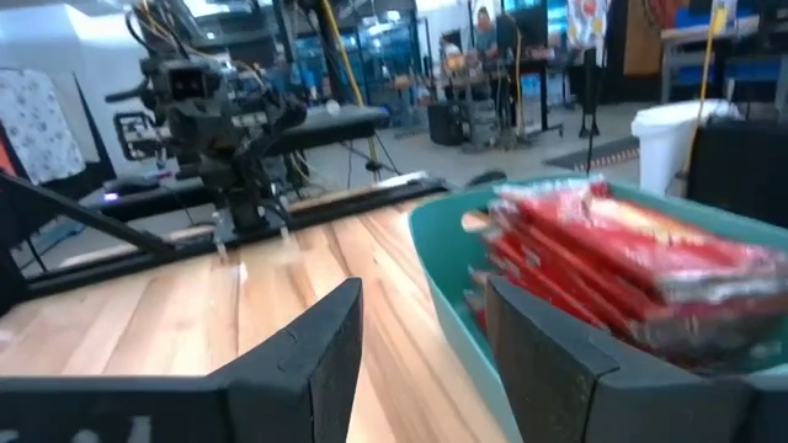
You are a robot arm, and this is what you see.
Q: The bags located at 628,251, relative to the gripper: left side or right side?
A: right
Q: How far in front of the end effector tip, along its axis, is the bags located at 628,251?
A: approx. 10.6 centimetres
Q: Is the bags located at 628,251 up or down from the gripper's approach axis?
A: down
